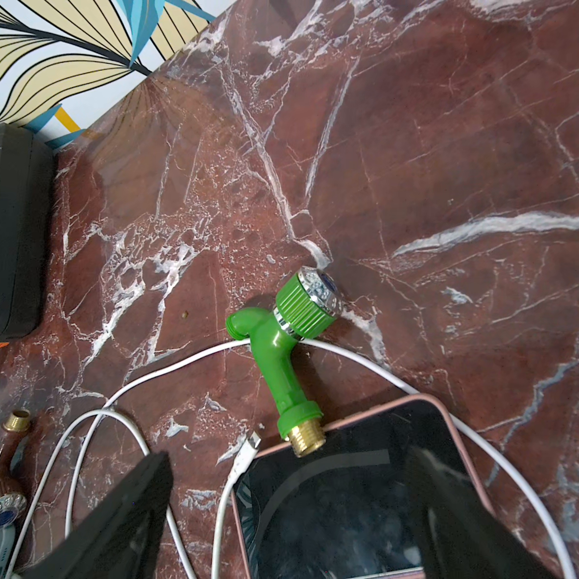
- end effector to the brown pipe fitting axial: 138 millimetres
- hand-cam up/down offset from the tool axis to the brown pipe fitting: 238 millimetres down
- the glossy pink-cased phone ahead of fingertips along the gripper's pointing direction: 76 millimetres
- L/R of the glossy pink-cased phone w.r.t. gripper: Right
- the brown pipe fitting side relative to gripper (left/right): Left
